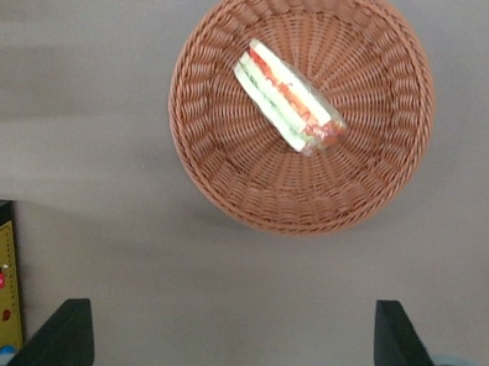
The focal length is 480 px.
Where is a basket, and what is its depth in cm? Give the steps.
Location: (326, 24)
Opposite edges: (170, 103), (432, 103)
Span in the image = 432 - 170 = 262 px
Actual span: about 28.9 cm
Depth = focal length * actual span / span in the image = 480 * 28.9 / 262 = 52.9 cm
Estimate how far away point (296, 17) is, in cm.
55.1
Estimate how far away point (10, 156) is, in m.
0.606
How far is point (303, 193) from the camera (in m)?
0.595
